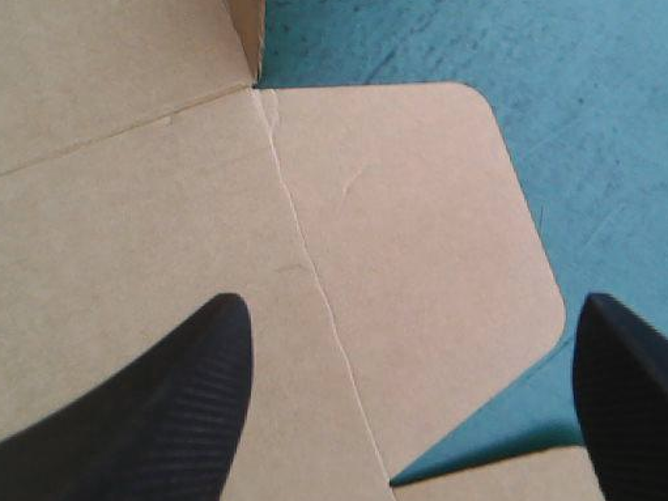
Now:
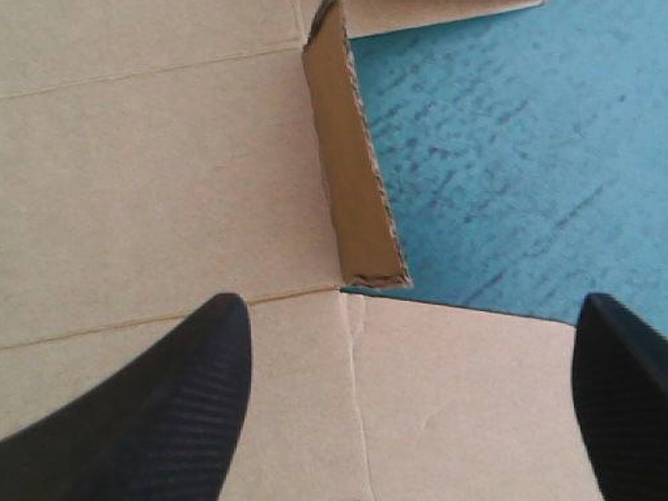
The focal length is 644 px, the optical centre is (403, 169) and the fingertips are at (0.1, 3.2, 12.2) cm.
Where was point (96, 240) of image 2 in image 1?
[31, 80]
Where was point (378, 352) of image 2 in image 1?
[295, 136]
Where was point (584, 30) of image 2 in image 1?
out of view
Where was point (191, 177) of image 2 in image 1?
[105, 11]
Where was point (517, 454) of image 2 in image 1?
[429, 201]
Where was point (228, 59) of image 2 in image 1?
out of view
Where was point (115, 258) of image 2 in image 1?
[50, 93]
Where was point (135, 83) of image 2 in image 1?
out of view
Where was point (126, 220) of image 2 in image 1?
[54, 58]
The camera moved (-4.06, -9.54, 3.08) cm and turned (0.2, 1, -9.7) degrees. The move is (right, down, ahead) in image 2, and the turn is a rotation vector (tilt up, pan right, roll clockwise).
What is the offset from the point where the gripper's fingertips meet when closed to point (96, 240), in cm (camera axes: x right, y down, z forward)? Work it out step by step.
In image 1: (31, 80)
Lens distortion: small
With the camera's turn undone = (31, 80) rotated by (-0.2, -1, 9.7) degrees = (37, 18)
Disparity in y = 18 - 240 = -222 px
Pixels from centre = 18 - 169 = -151 px
Depth = (focal length * move down - pixels from centre * move ahead) / disparity = (644 * (-9.54) - (-151) * 3.08) / (-222) = (-6143.76 - (-465.08)) / (-222) = -5678.68 / (-222) = 25.6 cm
Right of the camera = (x - centre x) * depth / focal length = (96 - 403) * 25.6 / 644 = -12.2 cm
Down from the camera = (y - centre y) * depth / focal length = (240 - 169) * 25.6 / 644 = 2.8 cm
Offset = (right, down, depth) - fingertips = (-12.2, 2.8, 25.6) - (0.1, 3.2, 12.2) = (-12.3, -0.4, 13.4) cm
Between the fingers? no
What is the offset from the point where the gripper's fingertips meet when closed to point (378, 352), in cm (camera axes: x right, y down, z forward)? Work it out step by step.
In image 1: (295, 136)
Lens distortion: small
With the camera's turn undone = (295, 136) rotated by (-0.2, -1, 9.7) degrees = (290, 119)
Disparity in y = 119 - 352 = -233 px
Pixels from centre = 119 - 169 = -50 px
Depth = (focal length * move down - pixels from centre * move ahead) / disparity = (644 * (-9.54) - (-50) * 3.08) / (-233) = (-6143.76 - (-154)) / (-233) = -5989.76 / (-233) = 25.7 cm
Right of the camera = (x - centre x) * depth / focal length = (378 - 403) * 25.7 / 644 = -1.0 cm
Down from the camera = (y - centre y) * depth / focal length = (352 - 169) * 25.7 / 644 = 7.3 cm
Offset = (right, down, depth) - fingertips = (-1.0, 7.3, 25.7) - (0.1, 3.2, 12.2) = (-1.1, 4.1, 13.5) cm
Between the fingers? no
